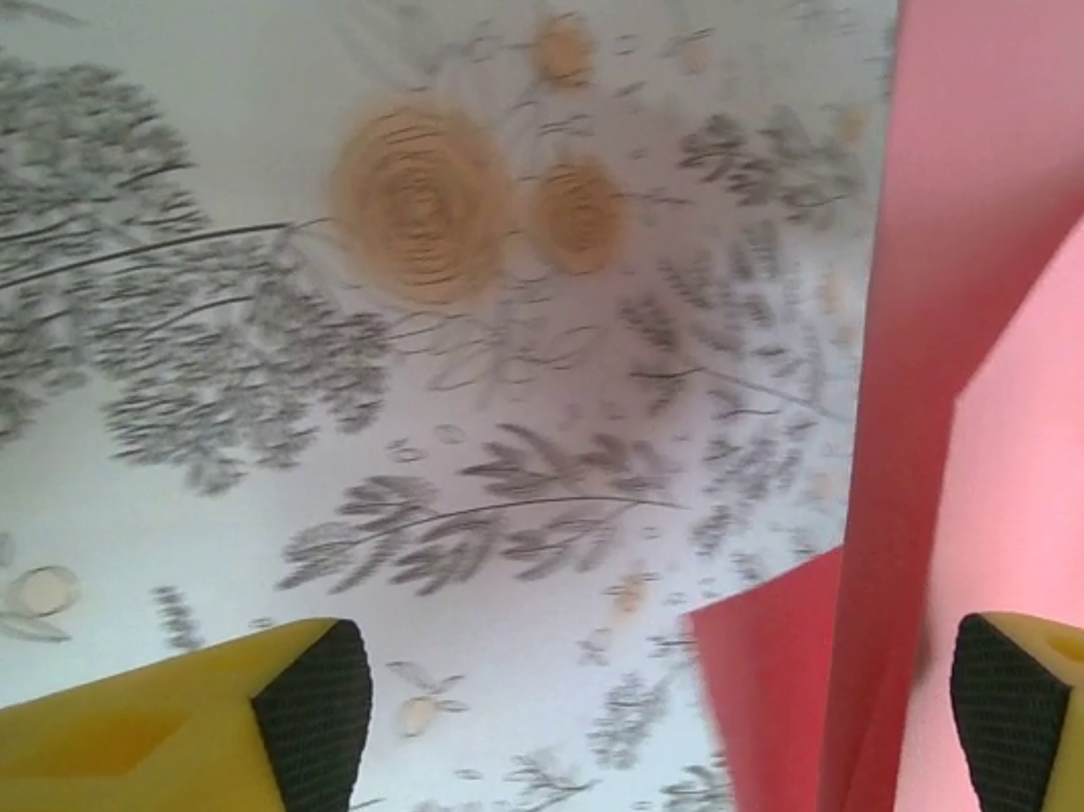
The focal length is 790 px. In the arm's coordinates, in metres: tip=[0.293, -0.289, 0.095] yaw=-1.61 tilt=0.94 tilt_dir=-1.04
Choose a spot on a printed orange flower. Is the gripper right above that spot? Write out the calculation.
Printed orange flower: at (423, 177)
Going straight down, the gripper lands at: (331, 547)
Gap right in the image ~ 0.019 m
Gap up in the image ~ 0.072 m
Image right, in the arm's axes = (cos(yaw), sin(yaw)) = (cos(-1.61), sin(-1.61)) = (-0.039, -0.999)
Image up, in the arm's axes = (-sin(yaw), cos(yaw)) = (0.999, -0.039)
Move = gap right * image right + gap up * image up = 0.019 * (-0.039, -0.999) + 0.072 * (0.999, -0.039) = (0.071, -0.022) m
Target = tip + move = (0.293, -0.289) + (0.071, -0.022) = (0.364, -0.311) m
Distance to move = sqrt(0.071**2 + (-0.022)**2) = 0.074 m
Lined up (within 0.02 m)? 0.074 >= 0.02, so no
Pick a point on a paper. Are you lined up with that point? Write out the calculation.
Paper: at (1050, 120)
Going straight down, the gripper lands at: (331, 547)
Gap right in the image ~ 0.038 m
Gap up in the image ~ 0.065 m
Image right, in the arm's axes = (cos(yaw), sin(yaw)) = (cos(-1.61), sin(-1.61)) = (-0.039, -0.999)
Image up, in the arm's axes = (-sin(yaw), cos(yaw)) = (0.999, -0.039)
Move = gap right * image right + gap up * image up = 0.038 * (-0.039, -0.999) + 0.065 * (0.999, -0.039) = (0.063, -0.040) m
Target = tip + move = (0.293, -0.289) + (0.063, -0.040) = (0.356, -0.329) m
Distance to move = sqrt(0.063**2 + (-0.040)**2) = 0.075 m
Lined up (within 0.02 m)? 0.075 >= 0.02, so no
